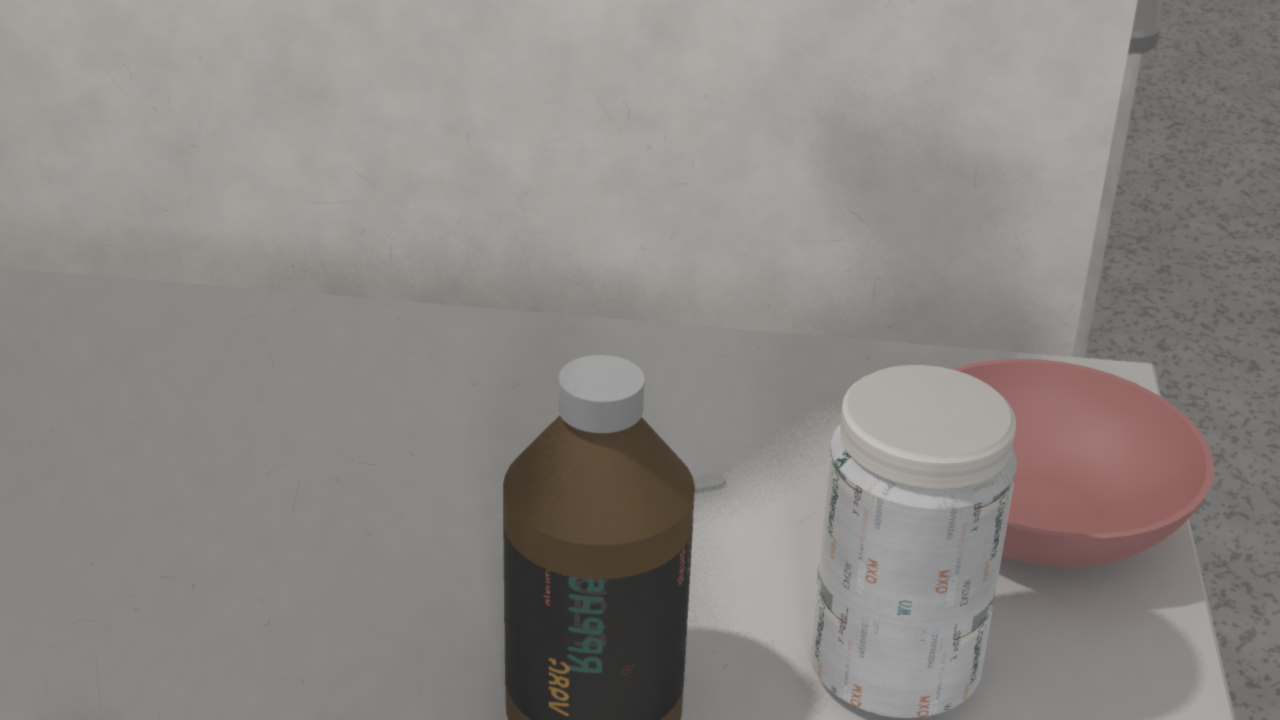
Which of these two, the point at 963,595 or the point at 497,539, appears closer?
the point at 963,595

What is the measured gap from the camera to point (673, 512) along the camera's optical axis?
655 mm

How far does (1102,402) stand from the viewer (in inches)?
34.19

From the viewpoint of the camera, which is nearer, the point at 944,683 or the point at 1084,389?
the point at 944,683

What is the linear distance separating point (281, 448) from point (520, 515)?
0.249 meters

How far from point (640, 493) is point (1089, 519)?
276 millimetres

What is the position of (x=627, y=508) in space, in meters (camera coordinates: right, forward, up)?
(-0.004, 0.646, -0.052)

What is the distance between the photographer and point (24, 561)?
793mm

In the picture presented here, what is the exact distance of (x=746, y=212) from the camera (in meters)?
1.265

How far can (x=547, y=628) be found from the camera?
66.9 centimetres

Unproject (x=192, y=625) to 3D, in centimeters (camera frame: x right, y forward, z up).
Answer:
(-18.4, 76.2, -10.9)

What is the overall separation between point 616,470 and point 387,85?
0.659 metres

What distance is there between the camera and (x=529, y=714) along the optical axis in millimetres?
699

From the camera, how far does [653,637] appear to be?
675mm

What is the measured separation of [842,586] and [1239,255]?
80.85 inches

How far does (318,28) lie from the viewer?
1.228 m

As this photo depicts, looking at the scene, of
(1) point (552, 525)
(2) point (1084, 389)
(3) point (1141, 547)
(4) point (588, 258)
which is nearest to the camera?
(1) point (552, 525)
